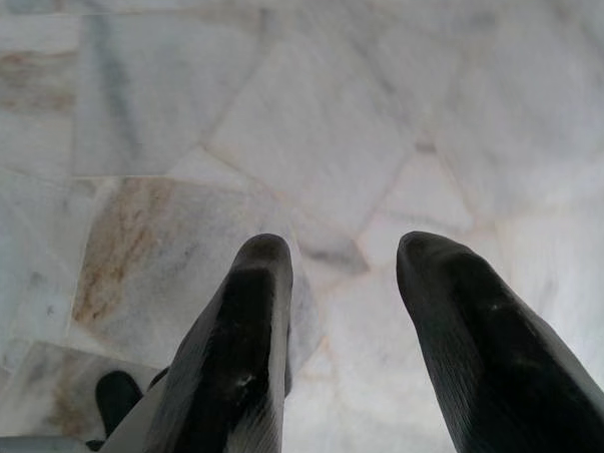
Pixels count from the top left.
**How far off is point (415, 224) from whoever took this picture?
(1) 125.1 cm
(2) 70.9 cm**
2

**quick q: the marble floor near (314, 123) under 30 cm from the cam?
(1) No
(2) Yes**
1

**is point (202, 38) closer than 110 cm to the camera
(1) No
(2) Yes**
2

